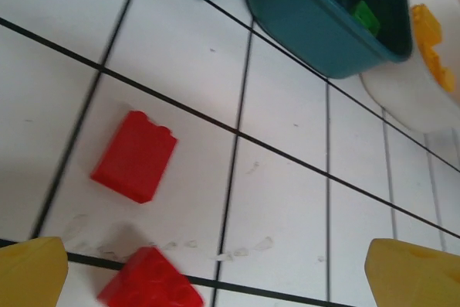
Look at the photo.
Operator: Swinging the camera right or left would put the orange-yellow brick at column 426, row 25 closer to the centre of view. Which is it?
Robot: right
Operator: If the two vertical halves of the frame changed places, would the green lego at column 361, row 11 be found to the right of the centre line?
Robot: no
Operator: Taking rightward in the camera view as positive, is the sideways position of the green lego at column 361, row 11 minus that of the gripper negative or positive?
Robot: positive
